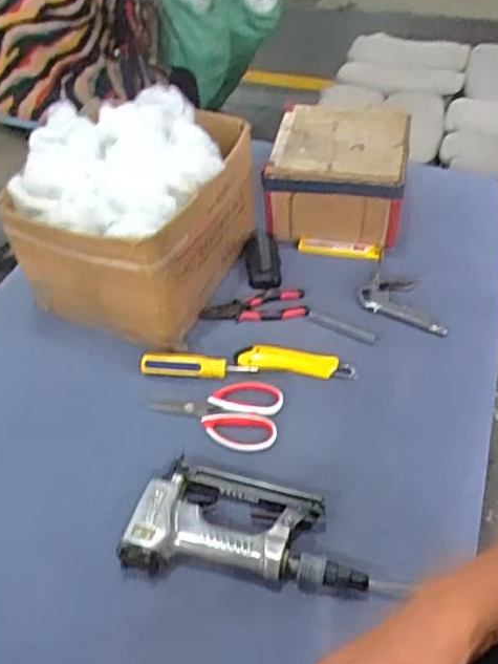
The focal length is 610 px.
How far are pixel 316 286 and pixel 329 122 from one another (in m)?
0.294

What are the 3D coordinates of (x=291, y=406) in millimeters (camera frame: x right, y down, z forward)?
(55, 96, 780)

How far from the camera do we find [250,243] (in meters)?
0.972

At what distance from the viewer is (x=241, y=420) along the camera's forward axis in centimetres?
76.3

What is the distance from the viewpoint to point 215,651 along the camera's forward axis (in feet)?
1.947

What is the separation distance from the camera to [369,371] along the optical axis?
81.5 centimetres

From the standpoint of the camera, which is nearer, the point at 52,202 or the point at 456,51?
the point at 52,202

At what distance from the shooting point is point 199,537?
0.640 m

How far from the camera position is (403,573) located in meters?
0.619

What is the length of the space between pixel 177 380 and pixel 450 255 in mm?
474

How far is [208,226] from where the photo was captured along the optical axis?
85.7 cm

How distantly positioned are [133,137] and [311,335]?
1.190 ft

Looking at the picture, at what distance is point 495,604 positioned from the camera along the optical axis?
1.168ft

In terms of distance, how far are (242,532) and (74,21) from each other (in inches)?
54.34

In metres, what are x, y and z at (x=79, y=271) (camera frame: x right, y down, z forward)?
(-0.218, -0.078, 0.784)

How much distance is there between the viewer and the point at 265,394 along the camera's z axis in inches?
31.00

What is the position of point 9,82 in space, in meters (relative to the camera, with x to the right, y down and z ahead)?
(-0.690, -0.720, 1.782)

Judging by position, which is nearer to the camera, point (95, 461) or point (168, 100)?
point (95, 461)

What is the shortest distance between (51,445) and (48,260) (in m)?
0.239

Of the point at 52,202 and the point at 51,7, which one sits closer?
the point at 52,202

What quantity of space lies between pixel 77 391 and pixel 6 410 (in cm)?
9.3

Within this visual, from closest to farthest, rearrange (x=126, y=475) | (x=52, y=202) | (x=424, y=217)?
1. (x=126, y=475)
2. (x=52, y=202)
3. (x=424, y=217)

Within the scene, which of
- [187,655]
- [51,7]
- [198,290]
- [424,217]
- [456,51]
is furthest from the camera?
[456,51]
